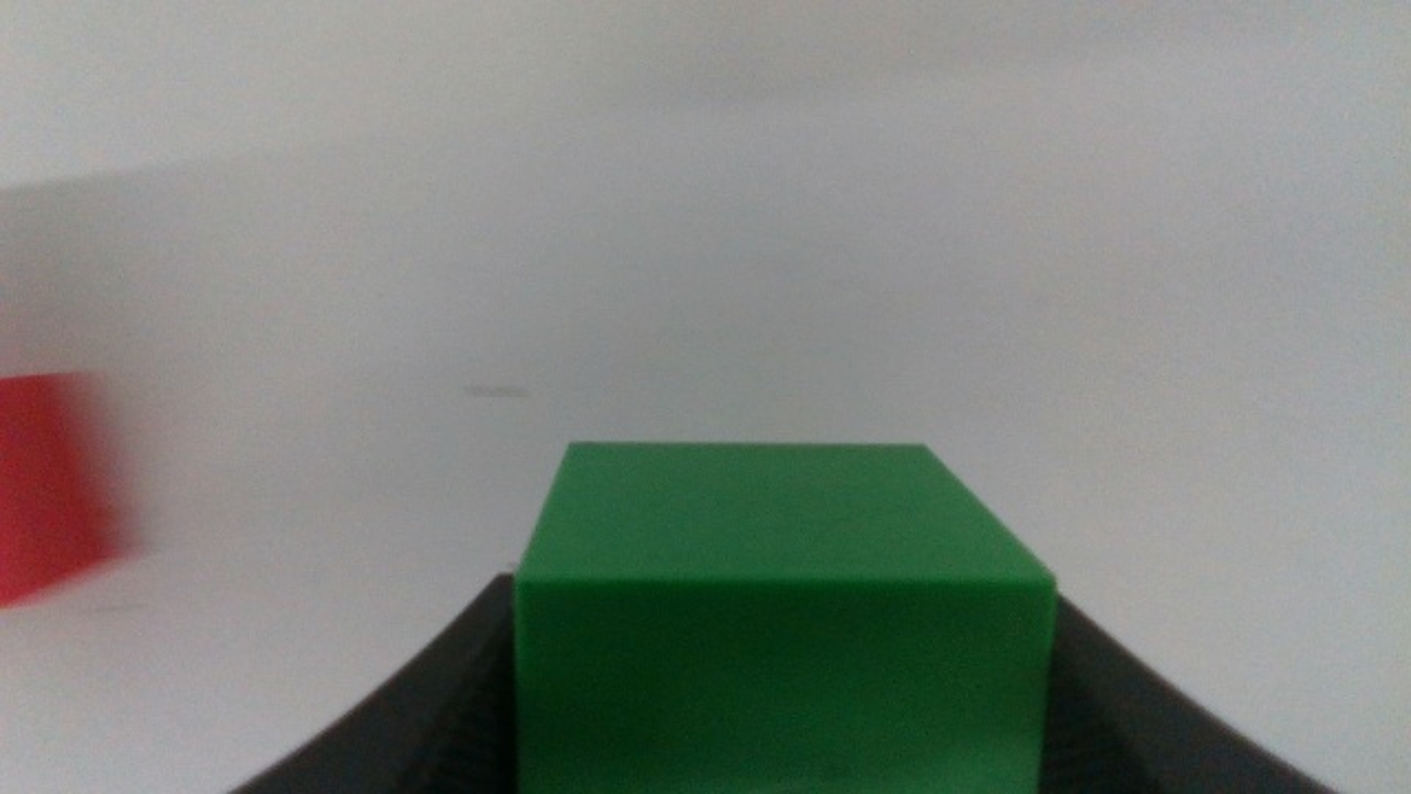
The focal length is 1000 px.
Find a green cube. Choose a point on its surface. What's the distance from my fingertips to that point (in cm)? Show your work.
Where the fingertips would meet: at (761, 661), depth ≈ 11.9 cm
Green cube: at (785, 603), depth ≈ 10.1 cm
Forward = object depth − fingertip depth = 10.1 − 11.9 = -1.8 cm
Right of the fingertips ≈ 0.2 cm
Down from the fingertips ≈ -1.0 cm
Straight-line distance = √(forward² + right² + down²) = √((-1.8)² + 0.2² + (-1.0)²) = 2.1 cm
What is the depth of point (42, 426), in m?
0.24
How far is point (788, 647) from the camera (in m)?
0.10
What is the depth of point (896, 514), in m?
0.13
